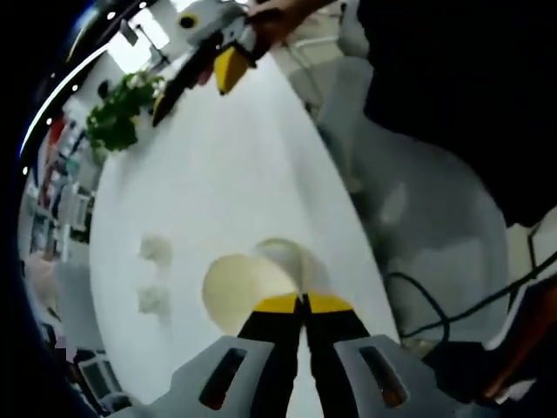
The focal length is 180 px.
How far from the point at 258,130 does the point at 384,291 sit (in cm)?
39.4

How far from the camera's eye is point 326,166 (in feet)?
1.03

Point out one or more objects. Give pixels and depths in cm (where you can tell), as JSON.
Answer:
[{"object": "white paper cup", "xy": [244, 292], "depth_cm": 10.1}, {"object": "cups", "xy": [152, 300], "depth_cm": 25.8}, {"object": "green plant", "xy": [117, 113]}]

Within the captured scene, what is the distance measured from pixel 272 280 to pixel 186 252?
0.31 meters

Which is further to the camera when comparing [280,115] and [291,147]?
[280,115]

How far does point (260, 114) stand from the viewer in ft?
1.28

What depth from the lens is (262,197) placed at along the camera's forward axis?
1.057 feet

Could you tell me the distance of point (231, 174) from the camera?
351mm

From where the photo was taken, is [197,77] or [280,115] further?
[280,115]

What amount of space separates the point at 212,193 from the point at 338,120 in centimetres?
28.0

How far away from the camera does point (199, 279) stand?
301mm

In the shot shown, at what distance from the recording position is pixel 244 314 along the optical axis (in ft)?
0.33

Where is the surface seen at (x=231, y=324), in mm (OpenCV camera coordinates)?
(-44, 72, 100)

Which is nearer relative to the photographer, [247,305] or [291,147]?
[247,305]

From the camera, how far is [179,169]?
39.7 cm

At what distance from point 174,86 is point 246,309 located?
27.1 cm

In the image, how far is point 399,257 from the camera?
0.801 ft

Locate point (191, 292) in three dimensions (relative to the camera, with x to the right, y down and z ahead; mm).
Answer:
(-210, 152, 297)
